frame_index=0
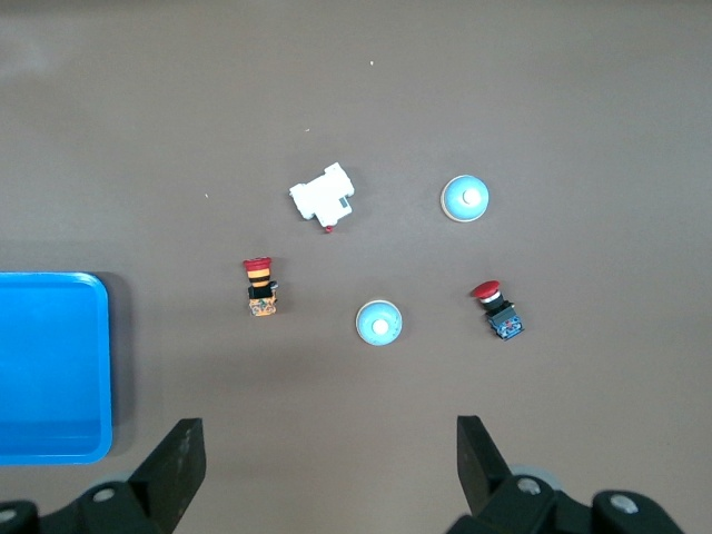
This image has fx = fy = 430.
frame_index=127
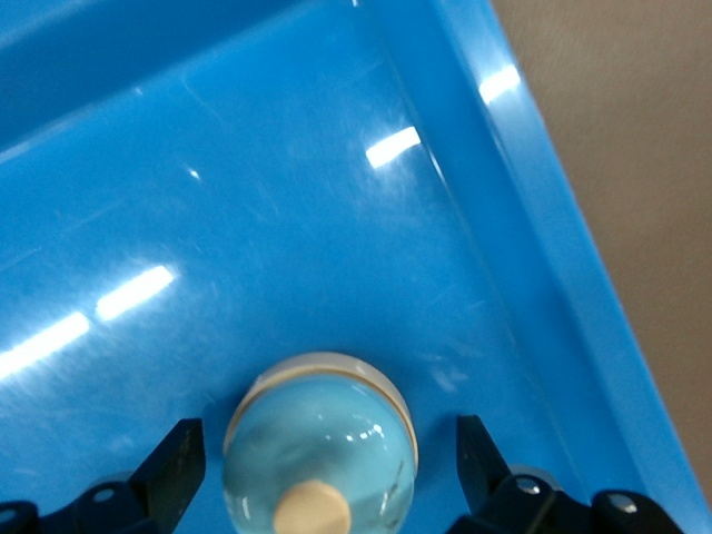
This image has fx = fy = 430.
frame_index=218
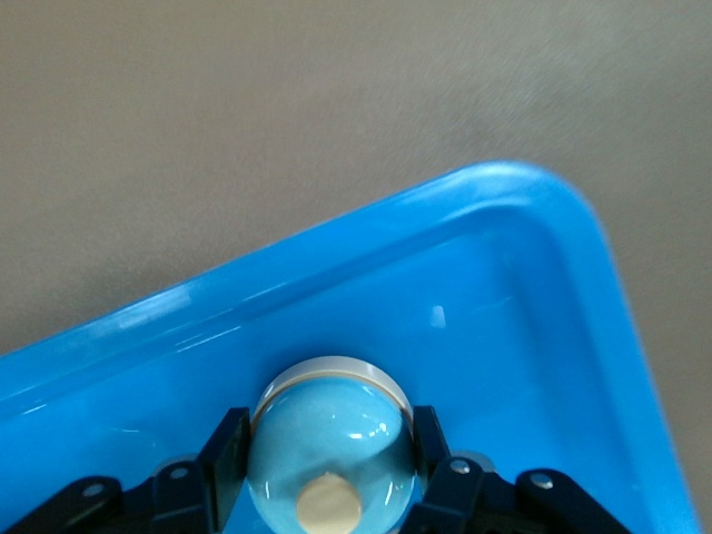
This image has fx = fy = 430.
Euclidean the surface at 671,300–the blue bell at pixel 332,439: 14.5 cm.
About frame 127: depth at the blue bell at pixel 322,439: 11.7 cm.
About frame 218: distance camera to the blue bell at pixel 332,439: 12.9 cm.
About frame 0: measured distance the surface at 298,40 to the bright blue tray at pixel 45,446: 66.4 cm.
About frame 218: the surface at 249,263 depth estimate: 13.3 cm.
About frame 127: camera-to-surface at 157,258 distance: 14.5 cm.
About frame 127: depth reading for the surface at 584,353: 12.1 cm.
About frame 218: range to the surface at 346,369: 15.1 cm.
